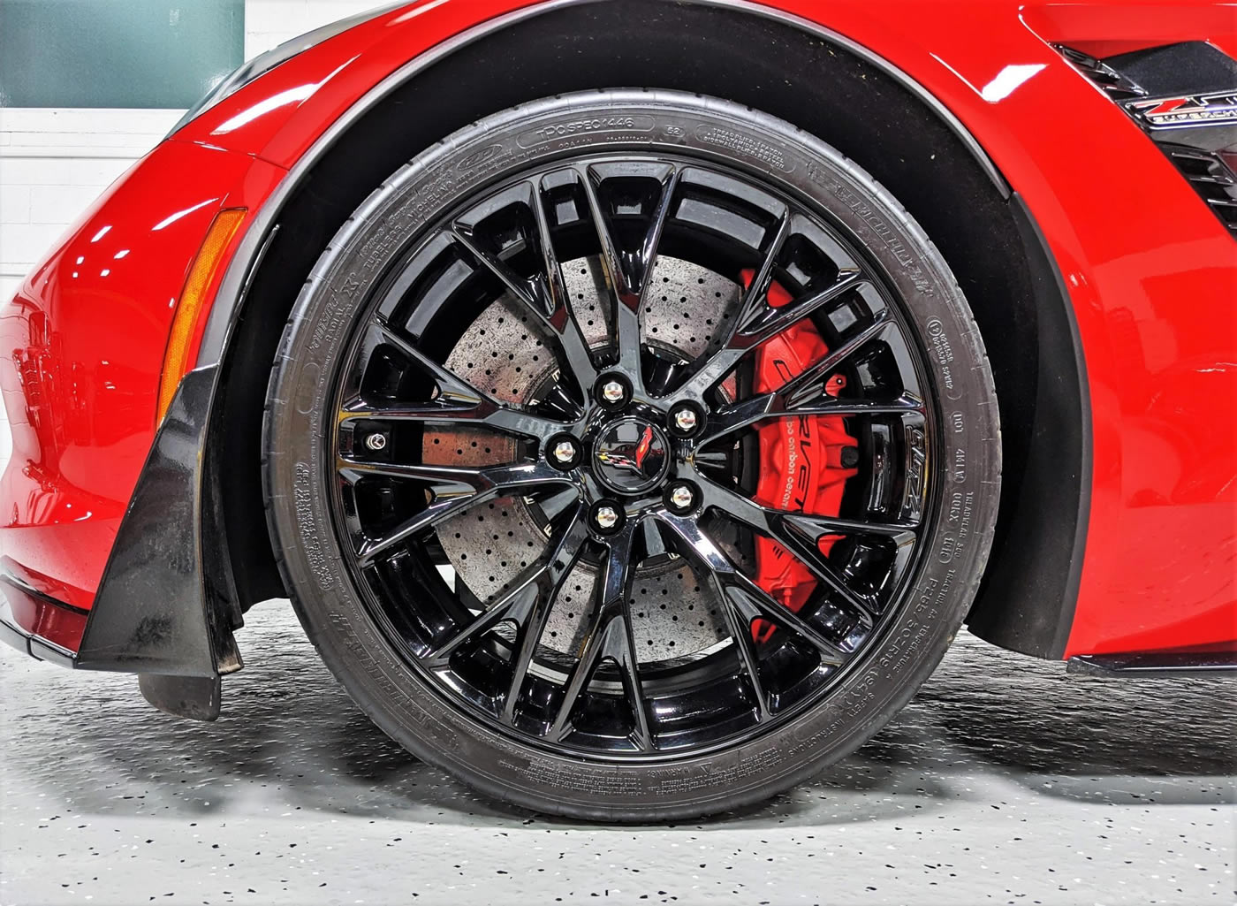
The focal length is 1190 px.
In this image, the depth of the tire is roughly 1.029 m.
The drilled brake rotor at (519, 520) lies at a distance from the red brake caliper at (795, 460) of about 0.271 m.
The Euclidean distance from the center cap at (631, 456) to the tire at (373, 620) measures 0.265 m.
Along the camera's viewing axis, the wheel rim lip is 1.039 m out.
Measured from the camera, the drilled brake rotor is 1.153 m away.
The distance from the camera to the red brake caliper is 1.112 m.
